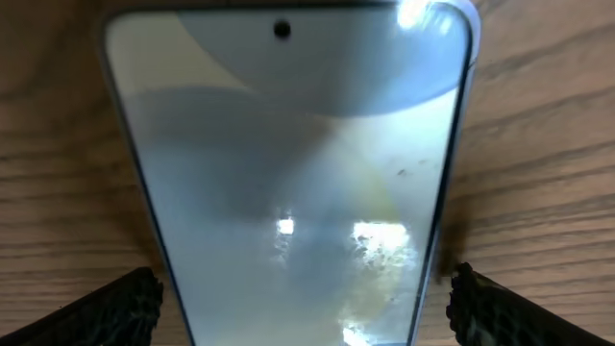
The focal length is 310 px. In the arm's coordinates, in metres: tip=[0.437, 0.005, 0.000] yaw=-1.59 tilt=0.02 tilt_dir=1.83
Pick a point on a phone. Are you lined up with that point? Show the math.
Phone: at (291, 104)
Spot straight below the gripper: (305, 283)
Offset right in the picture ≈ -0.002 m
Offset up in the picture ≈ 0.056 m
Picture right, in the arm's axes = (cos(yaw), sin(yaw)) = (cos(-1.59), sin(-1.59)) = (-0.019, -1.000)
Picture up, in the arm's axes = (-sin(yaw), cos(yaw)) = (1.000, -0.019)
Move = offset right × picture right + offset up × picture up = -0.002 × (-0.019, -1.000) + 0.056 × (1.000, -0.019) = (0.056, 0.001) m
New position = tip + move = (0.437, 0.005) + (0.056, 0.001) = (0.493, 0.006) m
Length of the move = √(0.056² + 0.001²) = 0.056 m
Lined up (within 0.02 m)? 0.056 ≥ 0.02, so no
